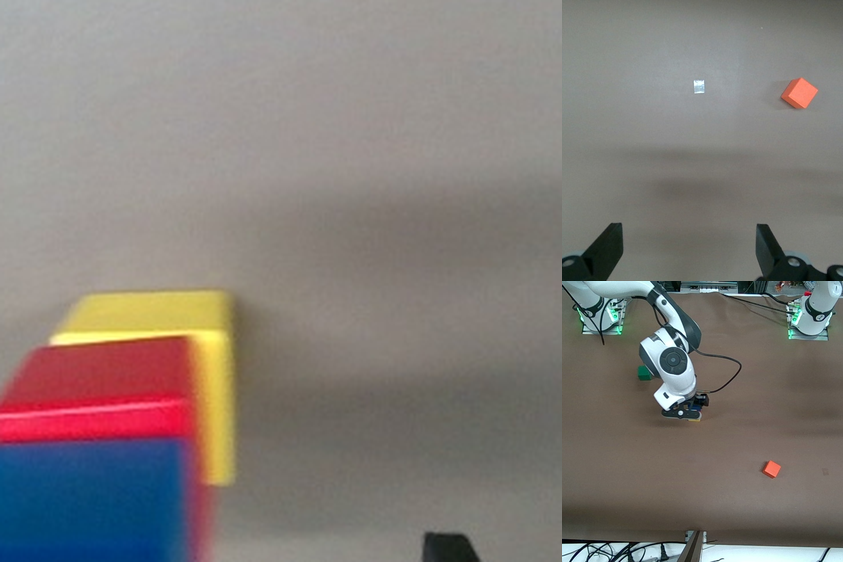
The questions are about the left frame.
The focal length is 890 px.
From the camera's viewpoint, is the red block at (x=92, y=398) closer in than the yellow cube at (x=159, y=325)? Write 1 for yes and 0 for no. 1
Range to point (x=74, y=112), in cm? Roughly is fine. 29 cm
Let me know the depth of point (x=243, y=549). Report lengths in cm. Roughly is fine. 33 cm
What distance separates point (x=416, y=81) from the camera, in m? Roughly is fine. 0.29 m
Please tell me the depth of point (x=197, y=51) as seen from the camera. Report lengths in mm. 288 mm
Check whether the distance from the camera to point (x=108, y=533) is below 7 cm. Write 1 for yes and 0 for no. 0
